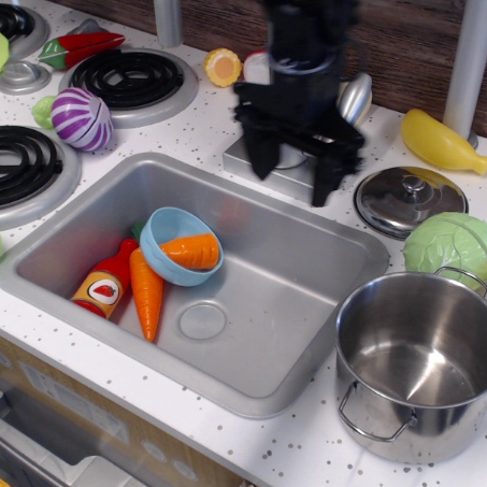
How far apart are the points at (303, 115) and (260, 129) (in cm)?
4.7
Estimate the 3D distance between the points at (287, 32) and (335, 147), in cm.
8.3
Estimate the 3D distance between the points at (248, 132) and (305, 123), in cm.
5.0
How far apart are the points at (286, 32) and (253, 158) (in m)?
0.112
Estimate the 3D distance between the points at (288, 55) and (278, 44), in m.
0.008
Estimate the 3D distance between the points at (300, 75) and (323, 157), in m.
0.061
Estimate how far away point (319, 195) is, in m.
0.452
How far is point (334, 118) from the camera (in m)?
0.425
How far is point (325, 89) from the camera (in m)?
0.415
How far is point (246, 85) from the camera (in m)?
0.444
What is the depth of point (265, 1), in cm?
37.1
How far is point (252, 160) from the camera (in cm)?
46.9
